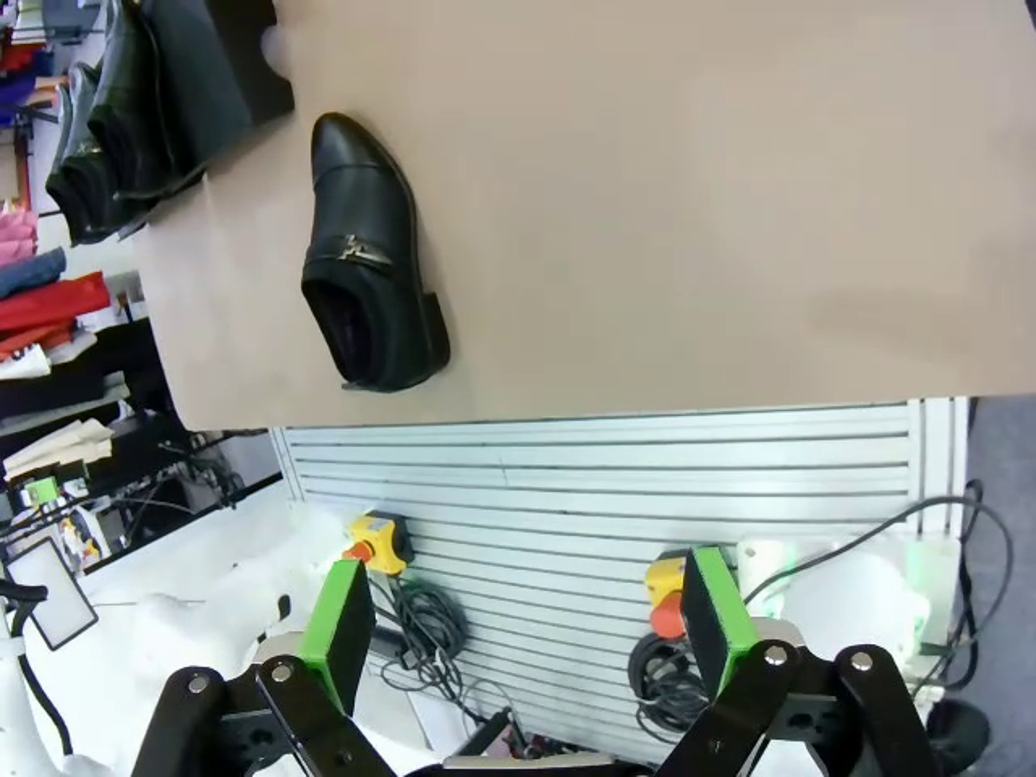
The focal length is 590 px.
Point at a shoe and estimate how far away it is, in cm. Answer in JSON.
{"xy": [382, 327], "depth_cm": 47.6}
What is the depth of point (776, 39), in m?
0.31
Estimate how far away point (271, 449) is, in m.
2.61
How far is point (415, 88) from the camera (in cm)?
46.9
